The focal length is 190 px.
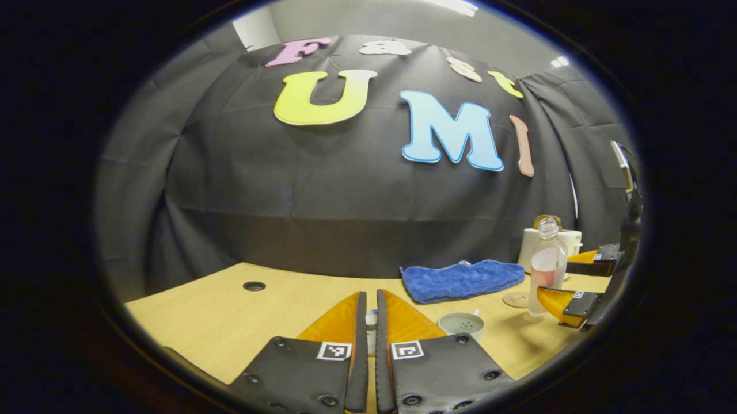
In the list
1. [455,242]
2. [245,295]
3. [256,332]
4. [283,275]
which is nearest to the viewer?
[256,332]

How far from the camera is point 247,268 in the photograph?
0.440 meters

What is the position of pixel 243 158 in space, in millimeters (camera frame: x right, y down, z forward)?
(-387, -188, 450)

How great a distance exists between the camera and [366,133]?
48.6 cm

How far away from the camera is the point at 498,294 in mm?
326

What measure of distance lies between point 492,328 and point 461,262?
318 millimetres

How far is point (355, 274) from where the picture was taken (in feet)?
1.609

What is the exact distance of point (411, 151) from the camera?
493 mm

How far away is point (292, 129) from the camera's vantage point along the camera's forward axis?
1.525 feet

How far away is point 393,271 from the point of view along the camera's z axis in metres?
0.495

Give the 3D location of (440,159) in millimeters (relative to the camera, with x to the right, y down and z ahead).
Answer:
(213, -177, 498)

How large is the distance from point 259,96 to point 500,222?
997 millimetres

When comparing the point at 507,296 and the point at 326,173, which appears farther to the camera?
the point at 326,173

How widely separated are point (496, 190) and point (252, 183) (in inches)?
30.33

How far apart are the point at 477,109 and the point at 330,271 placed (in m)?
0.828

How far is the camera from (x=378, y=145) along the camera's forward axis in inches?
19.21

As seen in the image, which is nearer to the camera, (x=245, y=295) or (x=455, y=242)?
(x=245, y=295)

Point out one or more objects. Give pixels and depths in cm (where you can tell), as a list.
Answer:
- round coaster [516, 298]
- bottle [545, 267]
- open teapot [462, 323]
- wooden table [231, 322]
- lid [371, 319]
- blue towel [463, 279]: 39.5 cm
